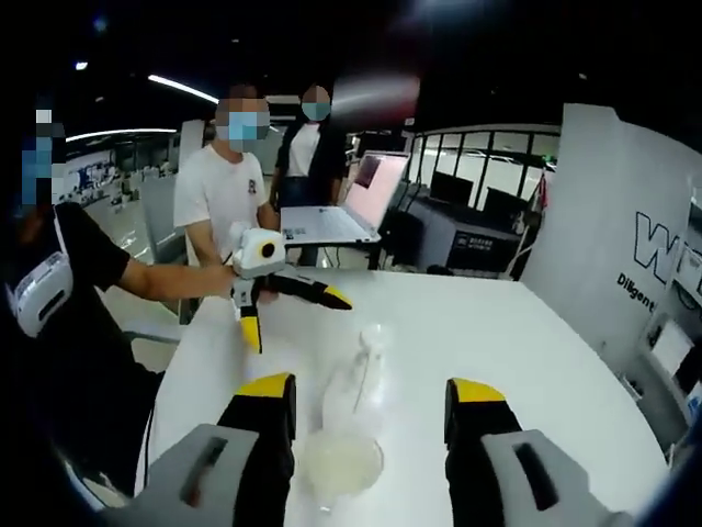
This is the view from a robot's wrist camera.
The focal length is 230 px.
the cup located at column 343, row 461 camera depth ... 8.3 inches
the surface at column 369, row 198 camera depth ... 26.9 inches
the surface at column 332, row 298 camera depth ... 13.0 inches
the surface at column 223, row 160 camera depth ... 24.8 inches
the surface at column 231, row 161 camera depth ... 26.1 inches
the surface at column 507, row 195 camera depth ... 99.1 inches
